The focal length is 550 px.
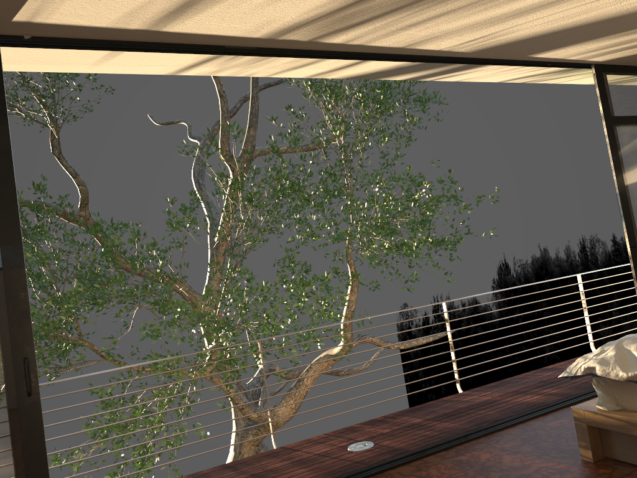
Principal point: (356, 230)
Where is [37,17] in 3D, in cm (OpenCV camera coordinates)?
(-139, -93, 239)

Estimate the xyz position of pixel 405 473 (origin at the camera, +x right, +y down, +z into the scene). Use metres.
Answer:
(0.27, 1.34, 3.04)

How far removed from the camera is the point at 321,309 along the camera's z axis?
734cm

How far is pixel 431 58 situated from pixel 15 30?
2402 millimetres

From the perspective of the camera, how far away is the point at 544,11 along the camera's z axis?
2918mm

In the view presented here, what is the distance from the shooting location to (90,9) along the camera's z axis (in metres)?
2.35

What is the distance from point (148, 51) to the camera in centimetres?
294

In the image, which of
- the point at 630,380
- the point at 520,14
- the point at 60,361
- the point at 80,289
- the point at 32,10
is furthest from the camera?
the point at 60,361

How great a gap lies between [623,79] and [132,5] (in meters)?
3.86

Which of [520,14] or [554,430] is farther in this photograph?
[554,430]

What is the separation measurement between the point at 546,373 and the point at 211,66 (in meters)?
3.69

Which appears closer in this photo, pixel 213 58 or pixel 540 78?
pixel 213 58

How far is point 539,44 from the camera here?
362cm

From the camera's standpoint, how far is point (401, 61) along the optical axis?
3.80m

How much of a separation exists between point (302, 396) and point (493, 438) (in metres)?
7.96

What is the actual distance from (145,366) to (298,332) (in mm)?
6299

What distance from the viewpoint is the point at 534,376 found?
4.74m

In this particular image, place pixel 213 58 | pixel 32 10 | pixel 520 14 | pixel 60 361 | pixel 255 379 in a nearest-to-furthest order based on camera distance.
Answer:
pixel 32 10
pixel 520 14
pixel 213 58
pixel 60 361
pixel 255 379

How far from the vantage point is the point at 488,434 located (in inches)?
136

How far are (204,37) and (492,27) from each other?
5.24 feet

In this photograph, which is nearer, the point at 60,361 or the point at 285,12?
the point at 285,12

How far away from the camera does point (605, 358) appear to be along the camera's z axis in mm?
2722

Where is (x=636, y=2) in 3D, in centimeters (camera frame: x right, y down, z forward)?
(147, -120, 289)
